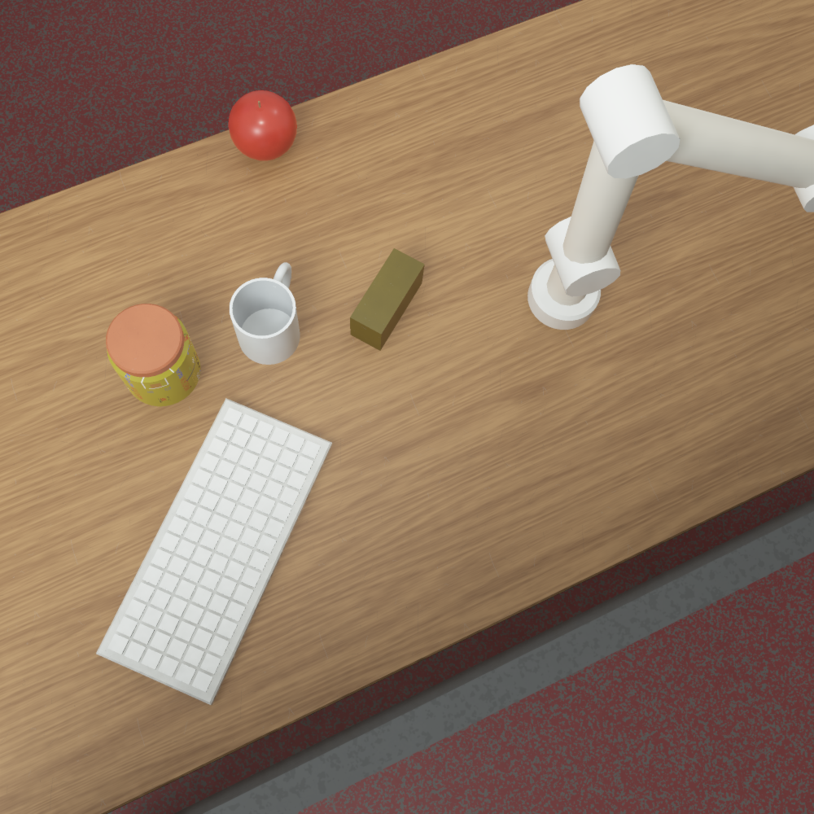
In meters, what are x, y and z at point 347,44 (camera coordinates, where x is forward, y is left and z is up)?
(1.979, 0.124, 0.752)

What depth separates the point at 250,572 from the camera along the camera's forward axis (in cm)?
100.5

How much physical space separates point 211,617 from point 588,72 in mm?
826

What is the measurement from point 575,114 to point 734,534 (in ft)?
2.790

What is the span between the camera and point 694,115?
2.659 feet

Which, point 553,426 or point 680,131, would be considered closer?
point 680,131

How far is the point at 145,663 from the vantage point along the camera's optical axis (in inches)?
38.27

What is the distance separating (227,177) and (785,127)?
71.4 cm

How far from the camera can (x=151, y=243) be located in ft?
3.725

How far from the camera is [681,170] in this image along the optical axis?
1202 mm

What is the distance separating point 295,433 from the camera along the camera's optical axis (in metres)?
1.057

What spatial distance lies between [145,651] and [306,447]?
269 millimetres

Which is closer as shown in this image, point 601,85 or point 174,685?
point 601,85

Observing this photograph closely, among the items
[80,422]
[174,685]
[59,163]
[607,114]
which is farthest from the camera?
[59,163]

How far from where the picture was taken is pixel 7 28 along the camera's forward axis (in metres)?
1.951

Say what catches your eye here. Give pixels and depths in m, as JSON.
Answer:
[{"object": "jar", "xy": [153, 354], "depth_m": 0.981}, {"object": "keyboard", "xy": [216, 552], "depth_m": 1.013}]

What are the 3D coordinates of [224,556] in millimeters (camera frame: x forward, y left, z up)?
(1012, 194, -158)

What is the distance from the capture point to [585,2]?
127.5 centimetres
